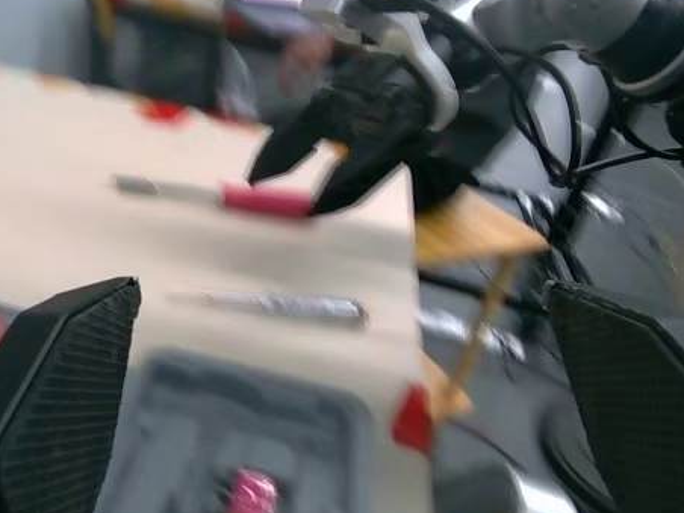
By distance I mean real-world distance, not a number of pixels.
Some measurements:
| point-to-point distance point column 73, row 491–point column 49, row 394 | 0.015m. |
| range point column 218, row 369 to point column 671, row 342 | 0.251m. |
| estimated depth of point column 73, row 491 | 0.071m. |
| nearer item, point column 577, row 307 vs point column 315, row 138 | Point column 577, row 307. |
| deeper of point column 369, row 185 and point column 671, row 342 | Point column 369, row 185. |
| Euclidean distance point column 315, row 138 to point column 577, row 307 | 0.305m. |
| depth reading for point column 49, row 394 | 0.065m. |
